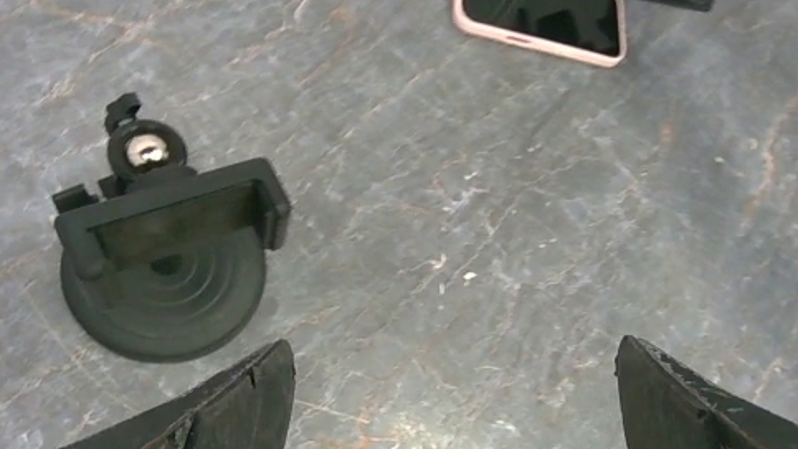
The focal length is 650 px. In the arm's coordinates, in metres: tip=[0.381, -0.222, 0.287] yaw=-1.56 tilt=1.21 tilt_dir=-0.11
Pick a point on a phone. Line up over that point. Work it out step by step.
Phone: at (509, 0)
Going straight down, the gripper lands at: (319, 429)
Offset right in the picture ≈ 0.126 m
Offset up in the picture ≈ 0.336 m
Picture right, in the arm's axes = (cos(yaw), sin(yaw)) = (cos(-1.56), sin(-1.56)) = (0.011, -1.000)
Picture up, in the arm's axes = (-sin(yaw), cos(yaw)) = (1.000, 0.011)
Move = offset right × picture right + offset up × picture up = 0.126 × (0.011, -1.000) + 0.336 × (1.000, 0.011) = (0.337, -0.122) m
Goal = tip + move = (0.381, -0.222) + (0.337, -0.122) = (0.718, -0.344) m
Distance to move = √(0.337² + (-0.122)²) = 0.358 m
Lined up to begin with (within 0.02 m)? 0.358 ≥ 0.02, so no
